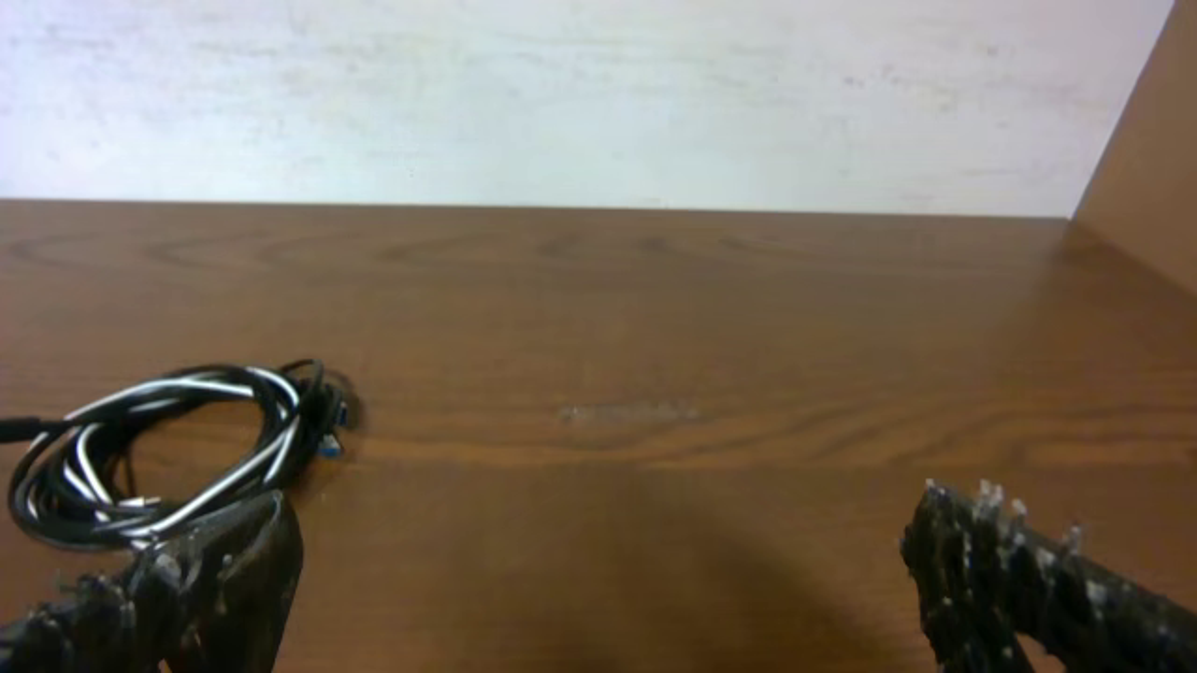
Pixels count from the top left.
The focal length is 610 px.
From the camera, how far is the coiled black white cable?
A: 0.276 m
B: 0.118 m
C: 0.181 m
A

